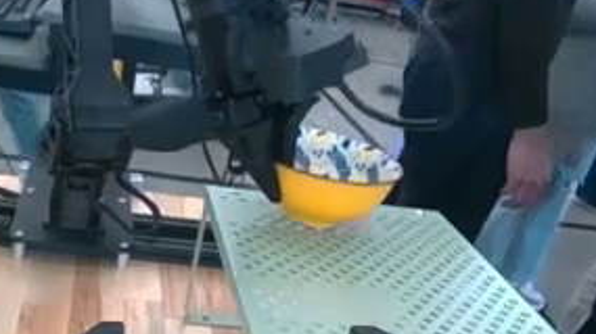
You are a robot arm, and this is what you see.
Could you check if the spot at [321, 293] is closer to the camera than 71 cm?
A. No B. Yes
B. Yes

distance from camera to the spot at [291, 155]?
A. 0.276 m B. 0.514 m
B. 0.514 m

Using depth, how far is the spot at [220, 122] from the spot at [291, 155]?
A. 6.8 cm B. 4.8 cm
A. 6.8 cm

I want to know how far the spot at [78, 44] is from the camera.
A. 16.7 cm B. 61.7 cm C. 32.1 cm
B. 61.7 cm

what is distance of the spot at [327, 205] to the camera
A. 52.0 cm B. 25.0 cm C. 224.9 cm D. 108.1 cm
A. 52.0 cm

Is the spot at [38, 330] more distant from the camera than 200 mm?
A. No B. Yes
B. Yes

